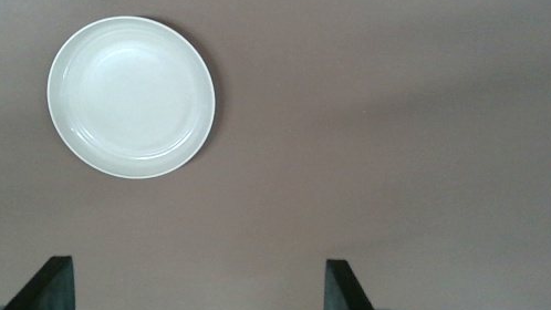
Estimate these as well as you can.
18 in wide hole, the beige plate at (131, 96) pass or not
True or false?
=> true
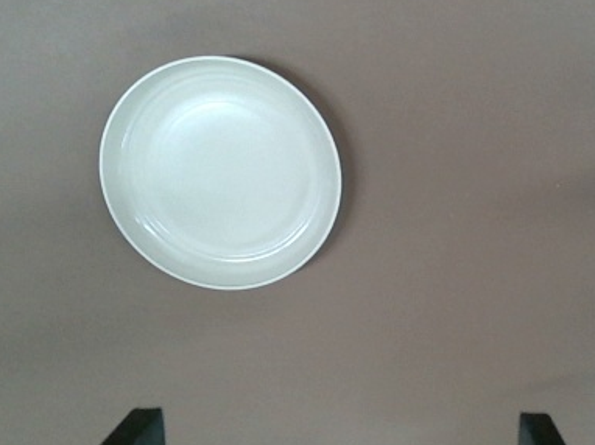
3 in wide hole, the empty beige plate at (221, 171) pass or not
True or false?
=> false
